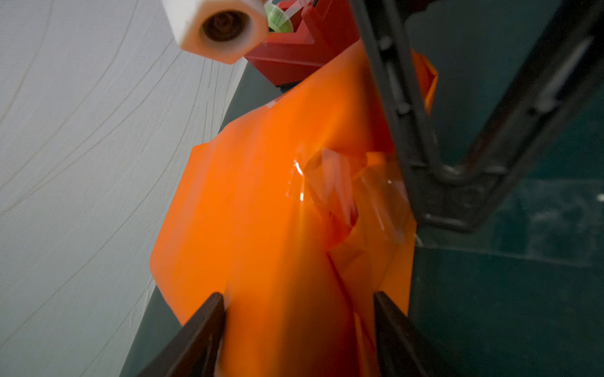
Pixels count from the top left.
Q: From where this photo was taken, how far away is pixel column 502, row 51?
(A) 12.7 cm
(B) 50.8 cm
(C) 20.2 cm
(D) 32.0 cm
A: A
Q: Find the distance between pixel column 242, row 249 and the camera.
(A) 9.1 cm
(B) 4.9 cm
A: A
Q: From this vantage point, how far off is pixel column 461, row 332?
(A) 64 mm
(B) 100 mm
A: B
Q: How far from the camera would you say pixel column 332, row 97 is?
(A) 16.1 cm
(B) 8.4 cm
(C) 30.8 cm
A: B
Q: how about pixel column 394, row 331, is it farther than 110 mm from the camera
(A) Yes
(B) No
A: B
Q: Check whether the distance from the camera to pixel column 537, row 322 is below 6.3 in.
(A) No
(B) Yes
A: B
